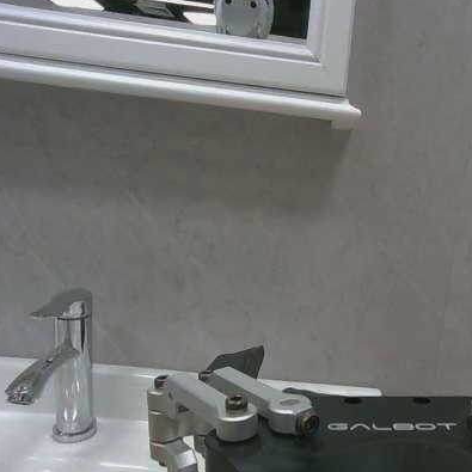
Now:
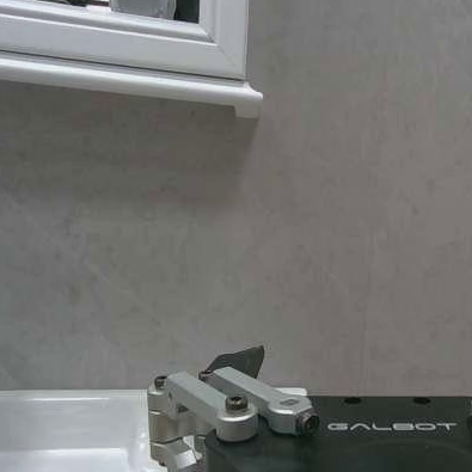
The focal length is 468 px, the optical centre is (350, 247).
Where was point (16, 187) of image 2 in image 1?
[137, 187]
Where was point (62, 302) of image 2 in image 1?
[169, 292]
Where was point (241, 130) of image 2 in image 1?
[336, 142]
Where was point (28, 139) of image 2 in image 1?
[150, 145]
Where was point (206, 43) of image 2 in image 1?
[310, 63]
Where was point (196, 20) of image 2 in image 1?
[304, 41]
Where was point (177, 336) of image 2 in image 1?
[266, 330]
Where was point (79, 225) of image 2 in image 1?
[187, 223]
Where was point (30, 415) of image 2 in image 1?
[137, 389]
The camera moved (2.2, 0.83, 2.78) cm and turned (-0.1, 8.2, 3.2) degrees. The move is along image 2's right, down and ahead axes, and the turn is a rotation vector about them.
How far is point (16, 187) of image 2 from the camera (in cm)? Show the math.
In image 1: (137, 187)
Lens distortion: too large to triangulate
Depth by eye: about 55.1 cm
